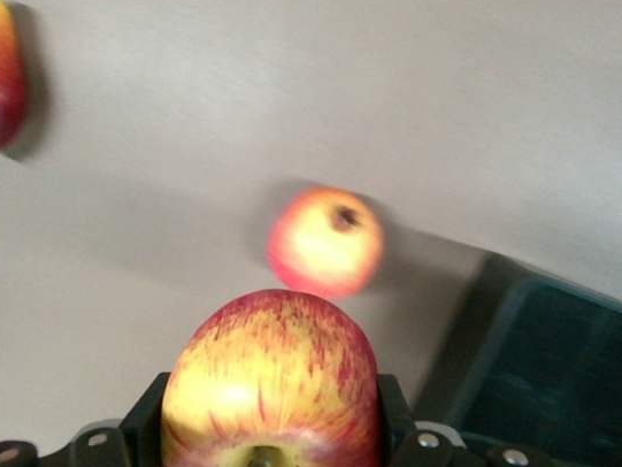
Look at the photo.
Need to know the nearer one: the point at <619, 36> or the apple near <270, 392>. the apple near <270, 392>
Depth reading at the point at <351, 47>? 12.8 inches
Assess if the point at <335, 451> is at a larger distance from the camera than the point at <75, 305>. no
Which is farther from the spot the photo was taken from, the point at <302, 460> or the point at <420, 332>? the point at <420, 332>
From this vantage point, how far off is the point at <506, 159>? 12.8 inches
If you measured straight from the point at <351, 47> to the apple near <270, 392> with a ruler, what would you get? 10.9 inches
